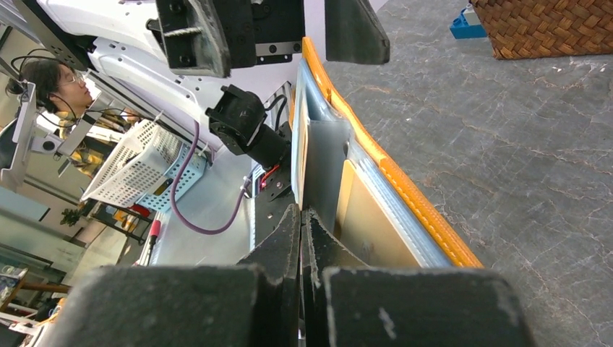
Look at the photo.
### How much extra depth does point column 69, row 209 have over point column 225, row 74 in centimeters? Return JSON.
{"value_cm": 449.3}

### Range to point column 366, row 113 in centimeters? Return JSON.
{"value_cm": 46.5}

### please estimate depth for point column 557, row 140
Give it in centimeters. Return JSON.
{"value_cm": 24.9}

